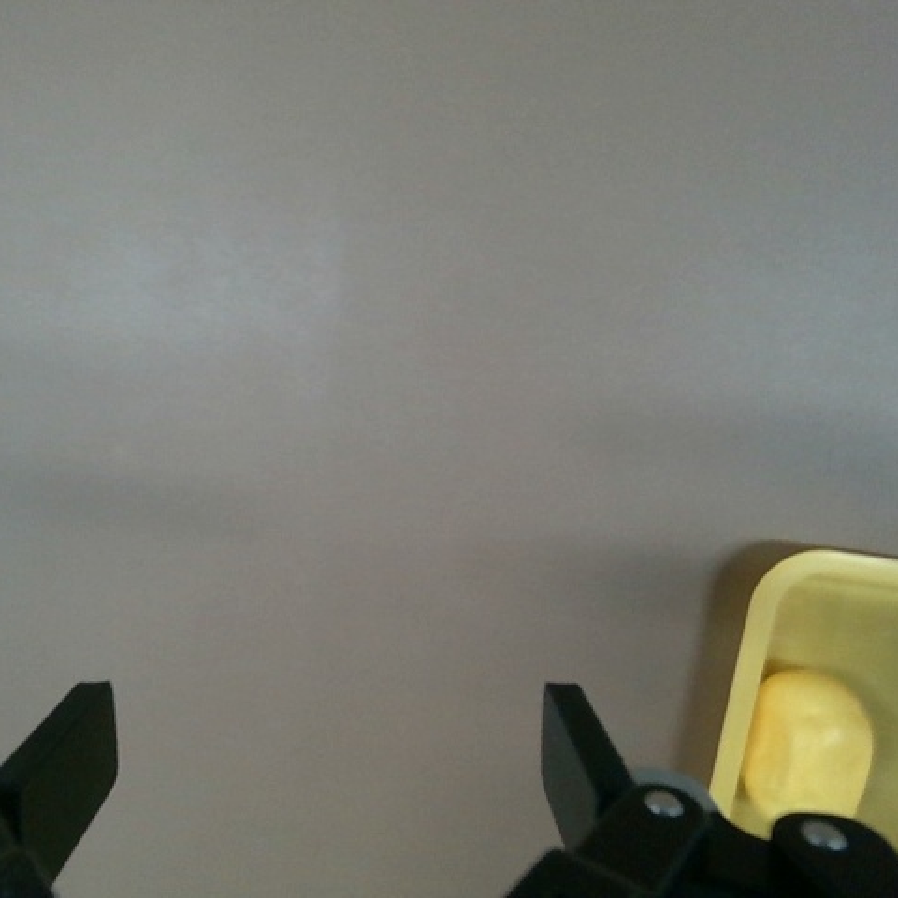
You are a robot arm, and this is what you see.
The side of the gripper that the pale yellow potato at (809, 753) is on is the right.
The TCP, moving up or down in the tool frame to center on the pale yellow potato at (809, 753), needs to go 122 mm down.
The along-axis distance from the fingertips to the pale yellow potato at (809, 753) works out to 225 mm.
